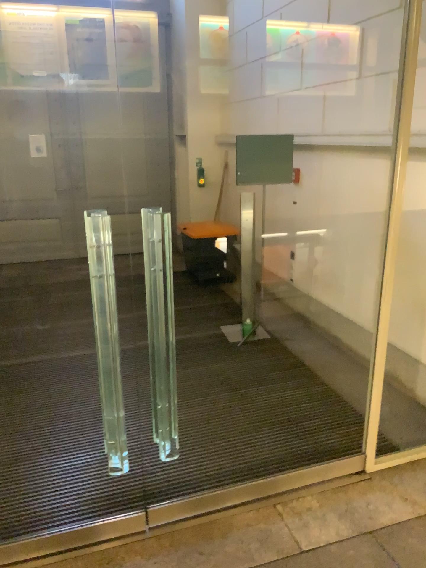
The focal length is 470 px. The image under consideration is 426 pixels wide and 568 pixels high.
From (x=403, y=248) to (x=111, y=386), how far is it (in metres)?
2.03

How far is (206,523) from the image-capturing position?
2.31 meters

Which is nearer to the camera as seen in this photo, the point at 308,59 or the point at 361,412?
the point at 361,412

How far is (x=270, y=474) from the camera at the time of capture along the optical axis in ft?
8.62

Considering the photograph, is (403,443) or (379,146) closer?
(403,443)

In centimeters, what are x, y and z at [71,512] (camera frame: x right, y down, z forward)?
(-70, 117, 237)

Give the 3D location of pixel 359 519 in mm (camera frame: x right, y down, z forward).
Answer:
(723, 1185, 2330)

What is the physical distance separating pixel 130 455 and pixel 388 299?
5.59ft

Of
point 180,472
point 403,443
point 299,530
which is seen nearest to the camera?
point 299,530

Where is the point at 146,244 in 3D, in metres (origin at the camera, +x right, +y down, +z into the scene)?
(-0.27, -0.14, 1.97)

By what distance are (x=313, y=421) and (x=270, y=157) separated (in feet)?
7.09

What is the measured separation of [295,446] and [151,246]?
1664 mm

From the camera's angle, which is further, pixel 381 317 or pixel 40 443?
pixel 40 443

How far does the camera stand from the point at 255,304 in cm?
453

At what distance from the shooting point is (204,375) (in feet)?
12.4

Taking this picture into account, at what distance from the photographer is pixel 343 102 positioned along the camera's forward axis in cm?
386

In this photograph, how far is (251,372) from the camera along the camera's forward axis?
3812 millimetres

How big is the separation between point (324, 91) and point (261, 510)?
3.38m

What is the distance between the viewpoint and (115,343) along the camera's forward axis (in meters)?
2.06

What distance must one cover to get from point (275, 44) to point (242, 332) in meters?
2.98

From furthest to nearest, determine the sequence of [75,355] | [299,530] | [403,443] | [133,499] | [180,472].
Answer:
[75,355]
[403,443]
[180,472]
[133,499]
[299,530]

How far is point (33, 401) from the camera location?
3387 mm

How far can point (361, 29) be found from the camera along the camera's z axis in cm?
355
